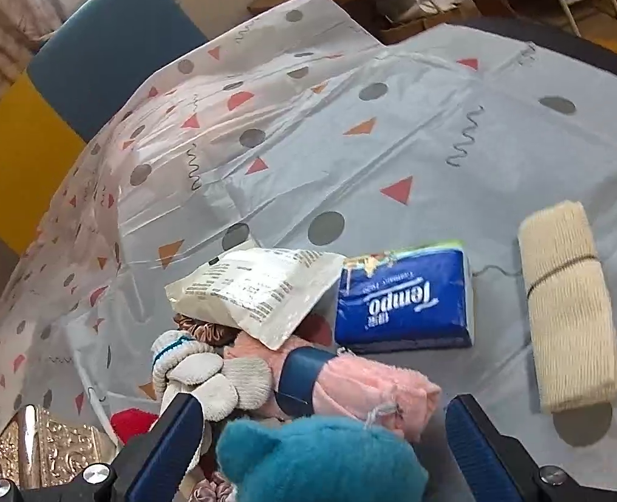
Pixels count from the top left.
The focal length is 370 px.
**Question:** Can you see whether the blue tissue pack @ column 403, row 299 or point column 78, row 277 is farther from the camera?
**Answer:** That's point column 78, row 277.

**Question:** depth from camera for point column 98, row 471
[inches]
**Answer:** Maybe 2.5 inches.

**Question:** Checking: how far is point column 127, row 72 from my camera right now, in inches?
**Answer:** Around 28.5 inches.

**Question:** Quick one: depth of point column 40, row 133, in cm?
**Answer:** It's about 71.0 centimeters away.

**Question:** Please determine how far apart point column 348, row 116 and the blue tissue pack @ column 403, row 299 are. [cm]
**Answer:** approx 22.6 centimeters

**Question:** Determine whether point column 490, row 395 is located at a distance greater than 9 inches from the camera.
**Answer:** No.

